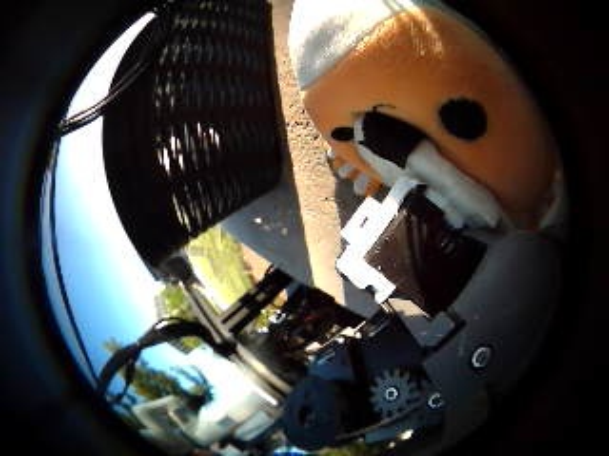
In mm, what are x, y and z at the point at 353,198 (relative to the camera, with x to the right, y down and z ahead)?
(43, -22, 120)

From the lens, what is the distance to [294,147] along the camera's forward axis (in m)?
0.13

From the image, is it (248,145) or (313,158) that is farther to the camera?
(313,158)

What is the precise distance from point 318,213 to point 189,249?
2.30m

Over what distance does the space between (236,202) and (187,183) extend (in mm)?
47

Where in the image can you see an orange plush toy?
[429, 86]

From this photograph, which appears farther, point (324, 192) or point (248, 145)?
point (324, 192)

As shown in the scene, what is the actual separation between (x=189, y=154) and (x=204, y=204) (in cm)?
3.4

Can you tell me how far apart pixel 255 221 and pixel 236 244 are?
1.81 metres

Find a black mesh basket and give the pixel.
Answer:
(195,124)

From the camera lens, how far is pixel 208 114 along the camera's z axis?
0.07 m

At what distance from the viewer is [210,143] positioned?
78 mm

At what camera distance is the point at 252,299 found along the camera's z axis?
11.87 inches

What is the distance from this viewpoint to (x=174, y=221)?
0.07 m

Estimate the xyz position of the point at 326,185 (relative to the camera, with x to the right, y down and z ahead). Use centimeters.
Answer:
(2.1, -3.6, 12.9)

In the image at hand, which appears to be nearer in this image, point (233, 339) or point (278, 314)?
point (233, 339)

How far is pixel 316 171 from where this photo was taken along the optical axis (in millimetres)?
128

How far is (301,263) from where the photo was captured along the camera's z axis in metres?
0.22

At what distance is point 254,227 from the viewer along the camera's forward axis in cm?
25.2
